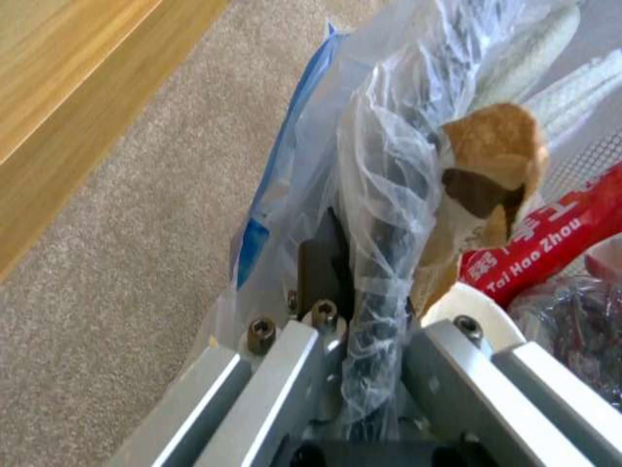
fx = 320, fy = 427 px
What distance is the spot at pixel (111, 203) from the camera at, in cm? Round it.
37
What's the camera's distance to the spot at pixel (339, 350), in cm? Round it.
10
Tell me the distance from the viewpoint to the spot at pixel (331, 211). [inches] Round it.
5
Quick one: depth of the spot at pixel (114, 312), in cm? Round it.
34
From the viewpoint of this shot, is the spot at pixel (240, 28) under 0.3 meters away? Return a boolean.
False
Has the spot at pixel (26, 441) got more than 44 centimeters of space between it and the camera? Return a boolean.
False
